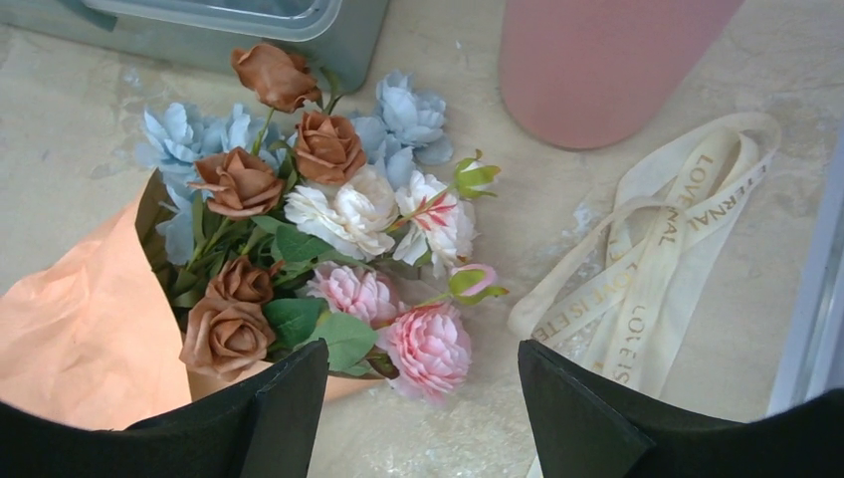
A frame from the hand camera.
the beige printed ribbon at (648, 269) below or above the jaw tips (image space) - Above
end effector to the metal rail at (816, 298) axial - 11 cm
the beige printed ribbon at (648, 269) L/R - Right
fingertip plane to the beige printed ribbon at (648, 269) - 13 cm
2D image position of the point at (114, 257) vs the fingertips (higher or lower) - Higher
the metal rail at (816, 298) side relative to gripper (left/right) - Right
